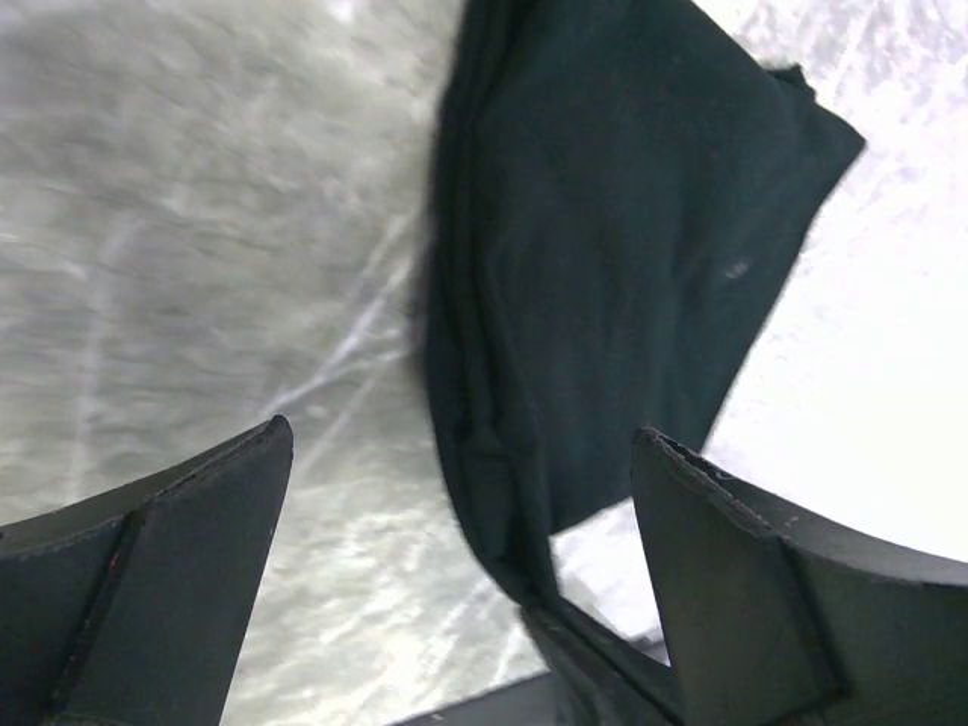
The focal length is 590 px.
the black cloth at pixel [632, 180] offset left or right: 0.06 meters right
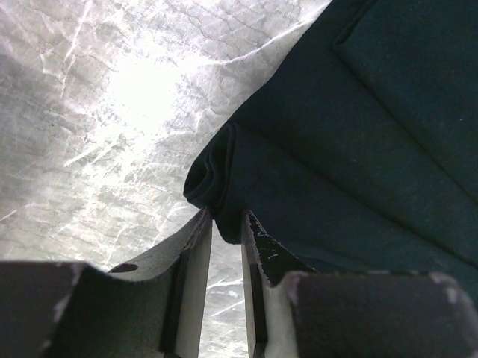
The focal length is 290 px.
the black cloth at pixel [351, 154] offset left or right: 0.07 meters right
